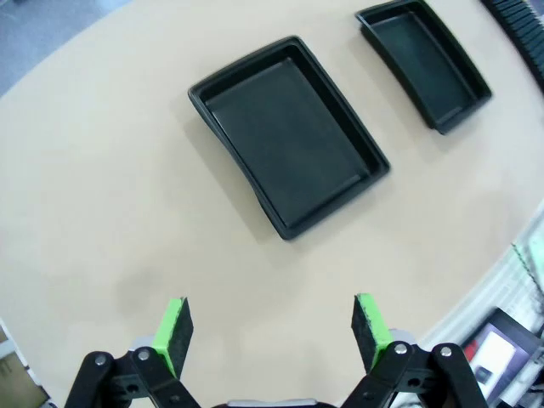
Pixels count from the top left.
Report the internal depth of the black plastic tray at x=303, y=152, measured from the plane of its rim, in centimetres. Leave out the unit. 2.9
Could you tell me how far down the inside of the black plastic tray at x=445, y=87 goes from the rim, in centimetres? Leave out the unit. 2.9
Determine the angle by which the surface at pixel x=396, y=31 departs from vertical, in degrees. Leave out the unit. 89
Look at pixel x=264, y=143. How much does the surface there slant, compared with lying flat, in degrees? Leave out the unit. 0
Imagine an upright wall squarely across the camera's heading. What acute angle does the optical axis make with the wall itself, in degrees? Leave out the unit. 8
